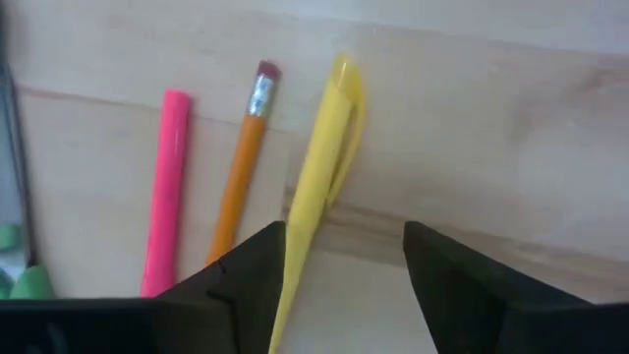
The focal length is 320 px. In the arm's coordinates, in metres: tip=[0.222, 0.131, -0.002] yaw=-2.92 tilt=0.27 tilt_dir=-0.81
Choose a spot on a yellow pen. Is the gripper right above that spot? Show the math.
Yellow pen: pixel (319, 187)
Spot straight below the gripper: (347, 219)
Gap right in the image ≈ -0.010 m
Gap up in the image ≈ 0.014 m
Image right, in the arm's axes = (cos(yaw), sin(yaw)) = (cos(-2.92), sin(-2.92)) = (-0.976, -0.220)
Image up, in the arm's axes = (-sin(yaw), cos(yaw)) = (0.220, -0.976)
Move = gap right × image right + gap up × image up = -0.010 × (-0.976, -0.220) + 0.014 × (0.220, -0.976) = (0.013, -0.011) m
New position = tip + move = (0.222, 0.131) + (0.013, -0.011) = (0.235, 0.120) m
Length of the move = √(0.013² + (-0.011)²) = 0.017 m
Lined up (within 0.02 m)? 0.017 < 0.02, so yes
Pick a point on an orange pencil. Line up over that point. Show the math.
Orange pencil: pixel (241, 157)
Spot straight below the gripper: (347, 219)
Gap right in the image ≈ -0.042 m
Gap up in the image ≈ 0.025 m
Image right, in the arm's axes = (cos(yaw), sin(yaw)) = (cos(-2.92), sin(-2.92)) = (-0.976, -0.220)
Image up, in the arm's axes = (-sin(yaw), cos(yaw)) = (0.220, -0.976)
Move = gap right × image right + gap up × image up = -0.042 × (-0.976, -0.220) + 0.025 × (0.220, -0.976) = (0.046, -0.015) m
New position = tip + move = (0.222, 0.131) + (0.046, -0.015) = (0.268, 0.116) m
Length of the move = √(0.046² + (-0.015)²) = 0.048 m
Lined up to begin with (within 0.02 m)? 0.048 ≥ 0.02, so no
